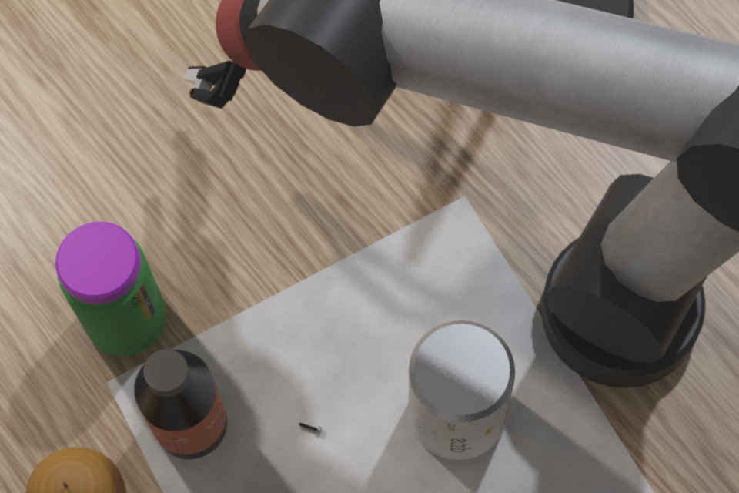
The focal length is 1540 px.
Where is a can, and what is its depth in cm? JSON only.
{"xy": [459, 389], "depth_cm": 106.4}
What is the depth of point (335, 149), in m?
1.260
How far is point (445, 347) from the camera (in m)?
1.076
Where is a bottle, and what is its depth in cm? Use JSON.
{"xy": [181, 404], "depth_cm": 106.8}
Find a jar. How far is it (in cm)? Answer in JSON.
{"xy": [111, 288], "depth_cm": 108.1}
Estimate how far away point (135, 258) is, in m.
1.089
